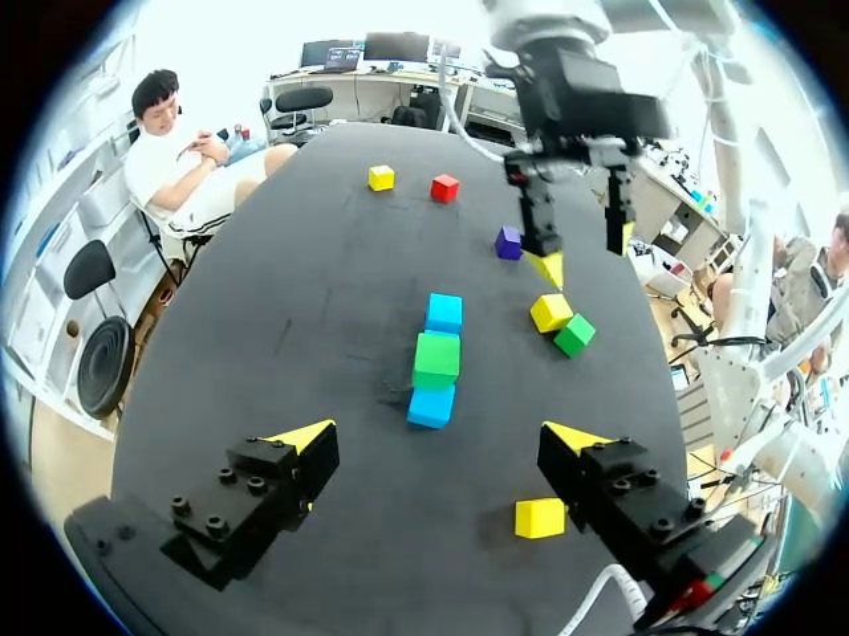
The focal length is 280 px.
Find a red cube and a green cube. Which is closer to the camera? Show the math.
Red cube: pixel (446, 186), depth ≈ 37.5 cm
Green cube: pixel (438, 351), depth ≈ 19.4 cm
Depths: 19.4 < 37.5
Closer: green cube
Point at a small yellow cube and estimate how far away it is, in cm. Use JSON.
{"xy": [552, 312], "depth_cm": 27.3}
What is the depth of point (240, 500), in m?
0.046
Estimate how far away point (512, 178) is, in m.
0.162
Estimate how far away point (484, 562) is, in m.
0.161
